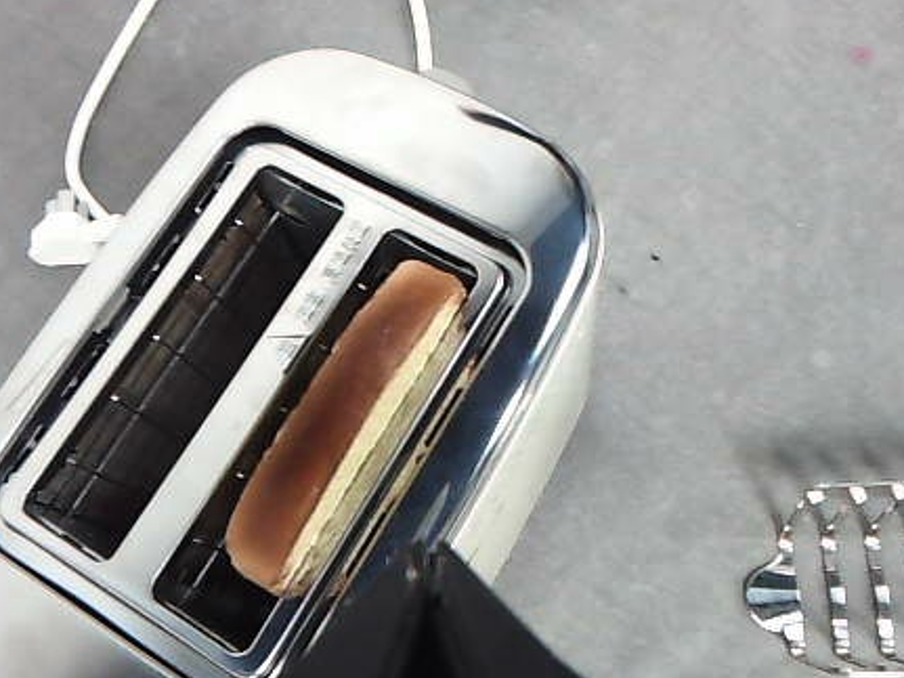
In this picture, the bread is positioned, with respect to the toaster, to the right.
The vertical direction in the picture that takes the toaster to the bread is up.
